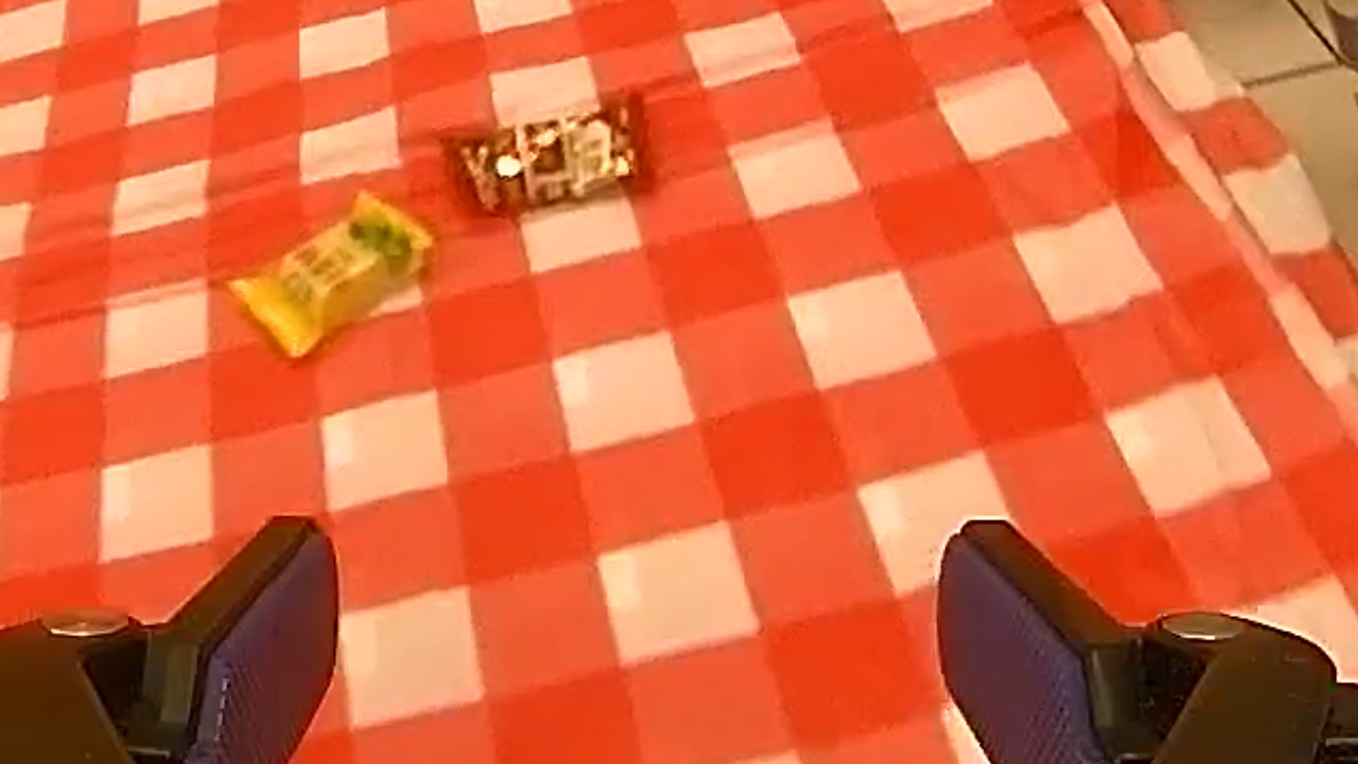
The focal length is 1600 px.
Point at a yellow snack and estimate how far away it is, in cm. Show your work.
Position in the image: (349, 268)
Edge pixels: (259, 324), (414, 218)
Apparent size = sqrt((414 - 259)^2 + (324 - 218)^2) = 188 px
Real size ≈ 4.8 cm
Distance = focal length * real size / apparent size = 1600 * 4.8 / 188 = 40.9 cm
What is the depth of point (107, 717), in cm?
8.3
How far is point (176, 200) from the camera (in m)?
0.432
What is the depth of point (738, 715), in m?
0.292
